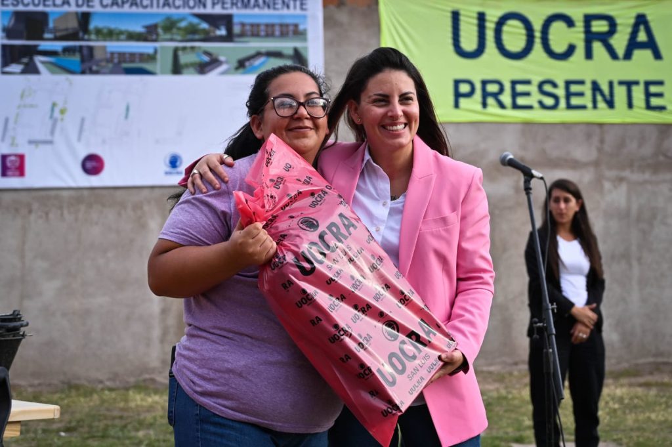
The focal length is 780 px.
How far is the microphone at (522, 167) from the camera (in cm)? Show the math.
Edge pixels: (499, 157), (543, 177)
Actual size across the line of sight ≈ 24.2 cm
Size in the image = √((543 − 499)² + (177 − 157)²) = 48 px
Depth = focal length × actual size / size in the image = 780 × 24.2 / 48 = 393.2 cm
